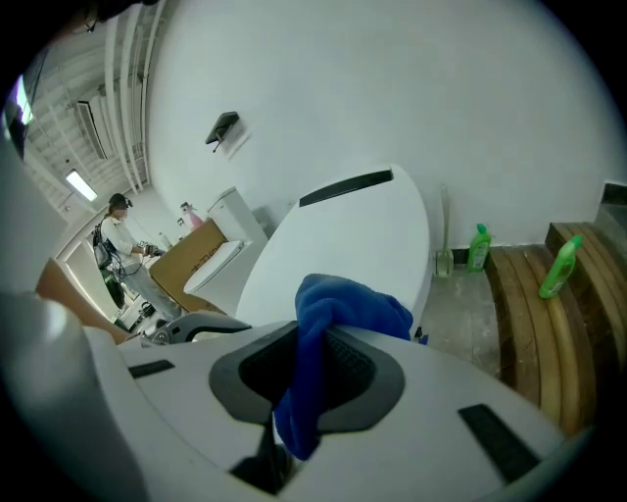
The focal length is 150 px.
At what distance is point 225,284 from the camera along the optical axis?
0.770 meters

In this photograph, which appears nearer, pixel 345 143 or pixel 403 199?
pixel 403 199

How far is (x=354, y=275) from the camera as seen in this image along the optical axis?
205 mm

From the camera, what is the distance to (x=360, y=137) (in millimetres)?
462

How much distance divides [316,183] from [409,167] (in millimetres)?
415

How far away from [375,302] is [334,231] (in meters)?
0.216

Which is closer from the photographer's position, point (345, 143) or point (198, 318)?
point (198, 318)

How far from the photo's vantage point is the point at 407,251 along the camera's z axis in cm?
18.4

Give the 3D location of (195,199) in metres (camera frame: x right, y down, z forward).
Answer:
(-1.489, -0.670, 1.551)

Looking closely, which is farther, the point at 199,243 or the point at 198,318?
the point at 199,243

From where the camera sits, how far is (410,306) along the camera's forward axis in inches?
5.48

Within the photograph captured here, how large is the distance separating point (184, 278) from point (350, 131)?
1300 millimetres

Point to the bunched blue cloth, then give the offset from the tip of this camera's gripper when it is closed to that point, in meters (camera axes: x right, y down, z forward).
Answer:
(333, 315), offset (0.022, -0.009, -0.008)

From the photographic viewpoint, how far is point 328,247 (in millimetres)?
275

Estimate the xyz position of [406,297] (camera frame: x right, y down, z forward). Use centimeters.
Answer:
(10.5, 5.1, 14.5)

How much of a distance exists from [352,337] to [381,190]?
1.127 ft

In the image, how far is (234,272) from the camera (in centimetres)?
80.4

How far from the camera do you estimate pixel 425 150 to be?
375 millimetres
